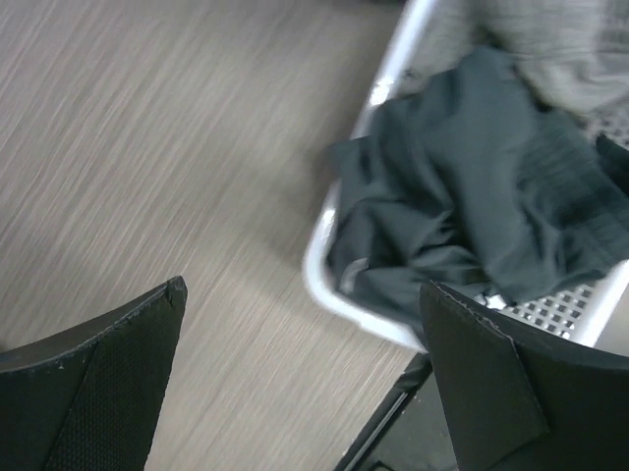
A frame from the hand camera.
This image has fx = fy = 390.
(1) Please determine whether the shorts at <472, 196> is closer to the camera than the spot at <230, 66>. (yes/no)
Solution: Yes.
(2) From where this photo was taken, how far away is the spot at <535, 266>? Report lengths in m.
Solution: 0.285 meters.
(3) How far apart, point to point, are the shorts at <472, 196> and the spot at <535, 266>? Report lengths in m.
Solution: 0.084 meters.
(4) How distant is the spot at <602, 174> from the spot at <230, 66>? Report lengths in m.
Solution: 0.333 meters.
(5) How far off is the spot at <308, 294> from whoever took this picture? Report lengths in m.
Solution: 0.409 meters.
